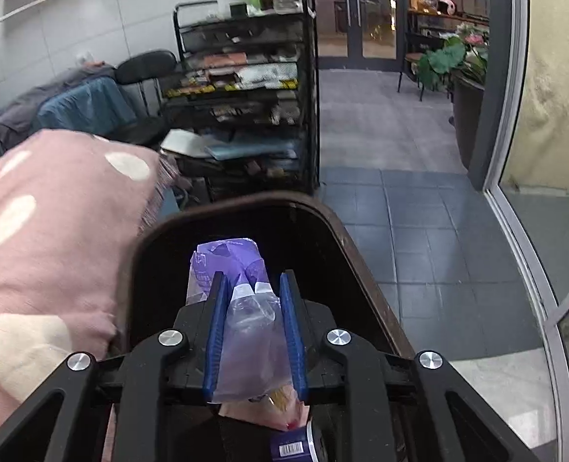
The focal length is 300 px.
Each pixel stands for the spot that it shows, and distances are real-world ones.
| Euclidean distance the spot at pixel 437,161 to the spot at pixel 439,280 | 1.102 m |
| farther from viewpoint the spot at pixel 439,280 vs the spot at pixel 437,161 | the spot at pixel 437,161 |
| lens-to-spot at pixel 446,395 distance | 0.060 m |
